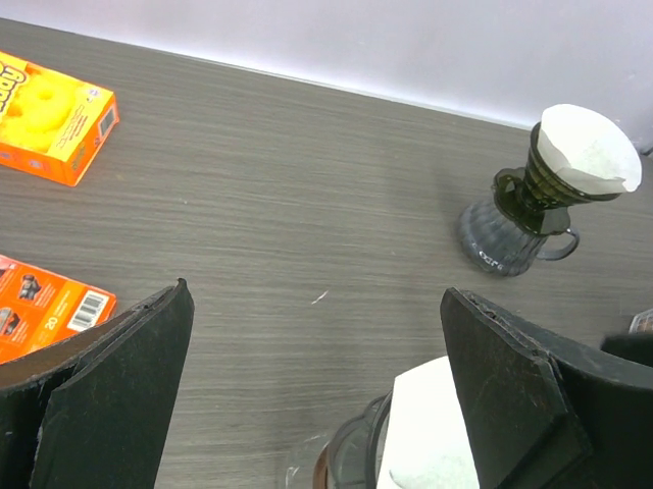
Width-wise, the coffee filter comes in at 4.1 inches.
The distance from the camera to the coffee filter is 16.4 inches.
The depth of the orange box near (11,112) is 16.3 inches.
